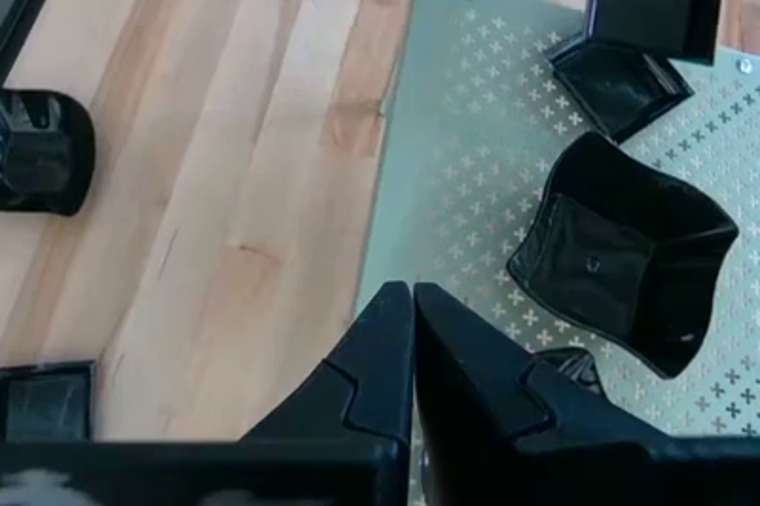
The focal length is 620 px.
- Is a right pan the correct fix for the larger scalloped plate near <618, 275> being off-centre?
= yes
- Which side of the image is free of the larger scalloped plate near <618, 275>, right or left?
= left
